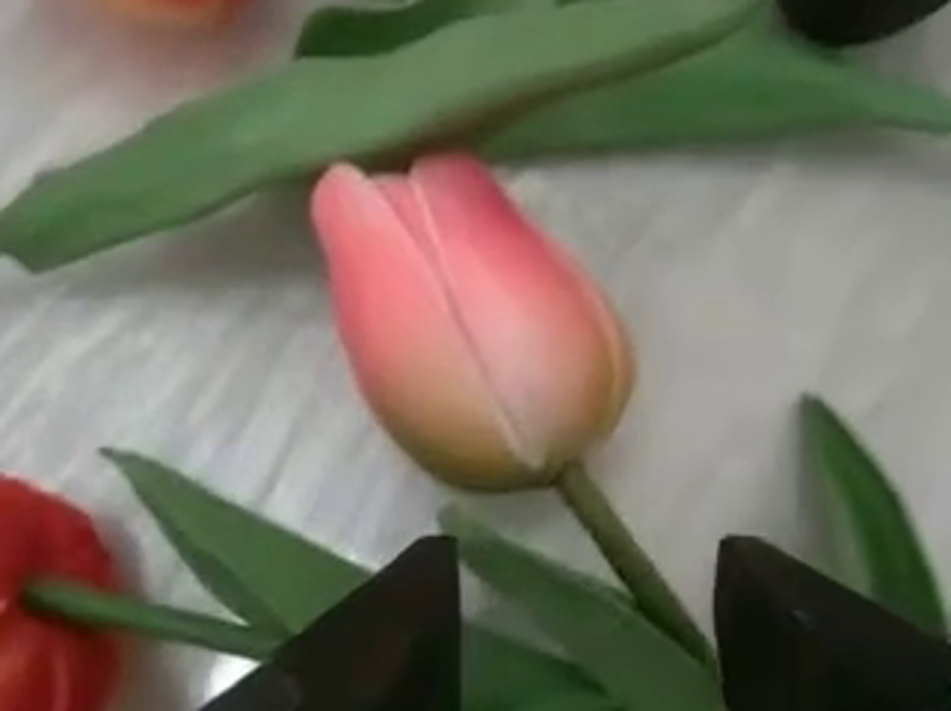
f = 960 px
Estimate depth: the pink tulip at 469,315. 11.2 cm
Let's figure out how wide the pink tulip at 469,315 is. 2.9 cm
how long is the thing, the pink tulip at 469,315 4.8 cm
